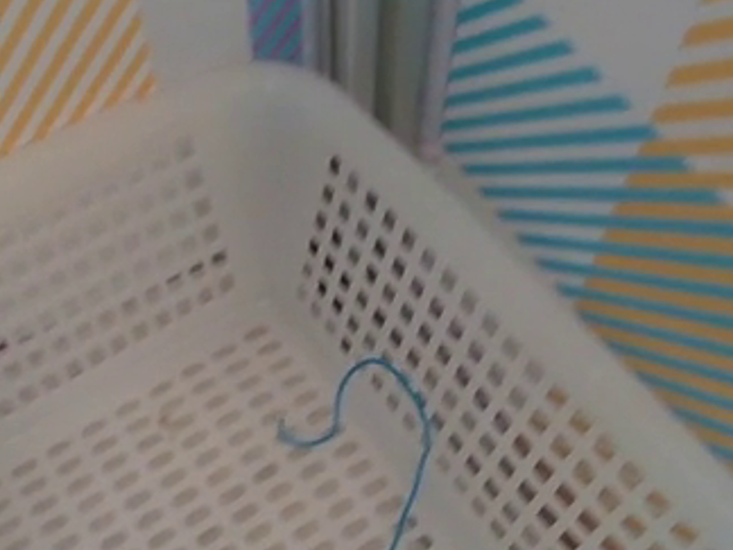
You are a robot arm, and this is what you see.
Query: Pick the nearer of point column 670, row 277 and point column 197, row 35.
Result: Should be point column 670, row 277.
Query: Quick one: depth of point column 399, row 184, in metres?
Result: Approximately 0.302 metres.
Query: What's the as-the-crow-flies distance from point column 611, row 476 to point column 632, row 277, in metres?
Result: The distance is about 0.060 metres.
Query: Is point column 385, row 508 at a shallower depth than point column 611, row 476? (Y/N)
Result: N
Query: From the camera, how far is point column 632, row 277, in metres?
Result: It's roughly 0.274 metres from the lens.
